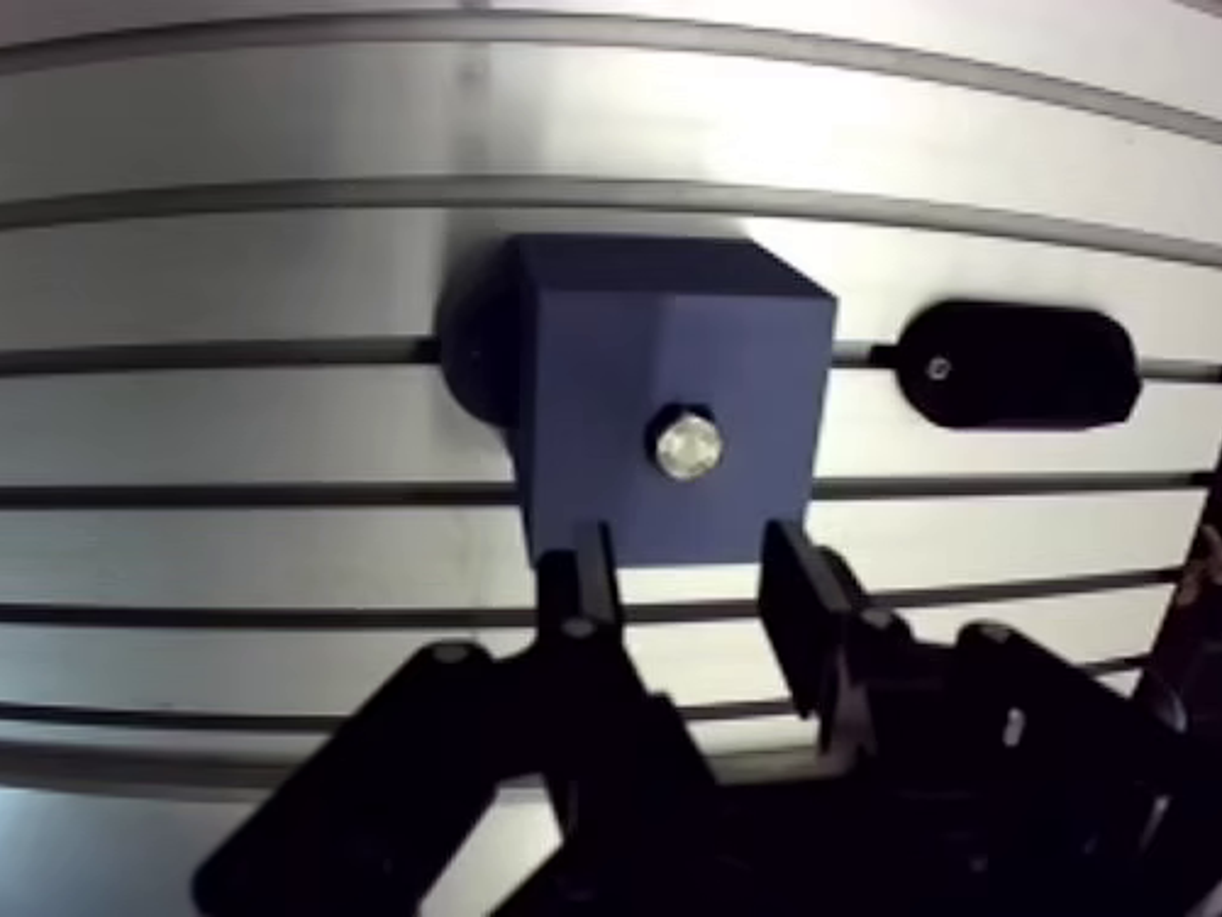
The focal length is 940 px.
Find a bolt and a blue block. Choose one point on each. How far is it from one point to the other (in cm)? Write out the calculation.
Bolt: at (686, 437), depth ≈ 22.5 cm
Blue block: at (664, 320), depth ≈ 21.7 cm
Gap in the image plane ≈ 2.8 cm
Depth gap = 22.5 − 21.7 = 0.8 cm
Distance = √(gap in the image plane² + depth gap²) = √(2.8² + 0.8²) = 2.9 cm
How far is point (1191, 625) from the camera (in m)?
1.700
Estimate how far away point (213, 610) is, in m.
0.329
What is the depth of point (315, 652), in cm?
33.3
